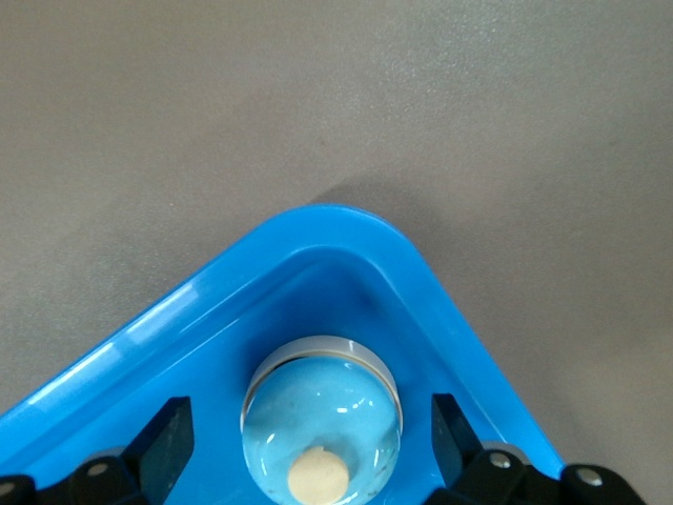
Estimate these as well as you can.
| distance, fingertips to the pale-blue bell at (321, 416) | 0.025 metres |
